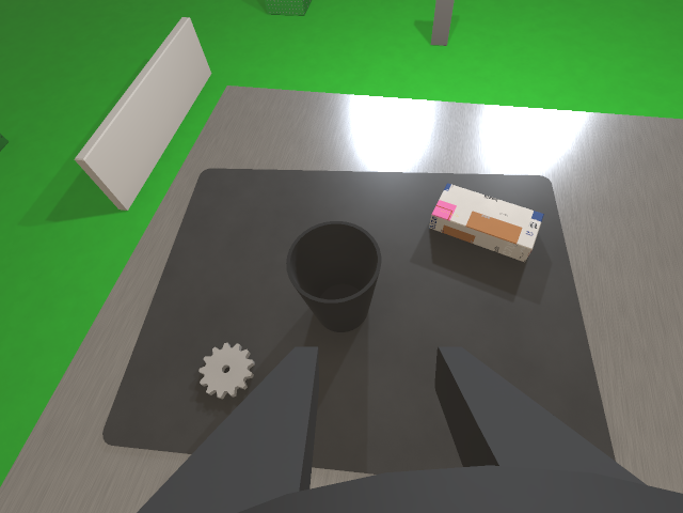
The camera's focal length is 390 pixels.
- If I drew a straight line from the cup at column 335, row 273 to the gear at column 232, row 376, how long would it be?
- 13.6 cm
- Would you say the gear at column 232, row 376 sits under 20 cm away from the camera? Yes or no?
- No
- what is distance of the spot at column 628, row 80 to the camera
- 165.7 cm
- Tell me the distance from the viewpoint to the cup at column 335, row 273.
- 38.9 cm
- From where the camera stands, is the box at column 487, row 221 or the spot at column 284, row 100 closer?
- The box at column 487, row 221
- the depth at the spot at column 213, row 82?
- 186.5 cm
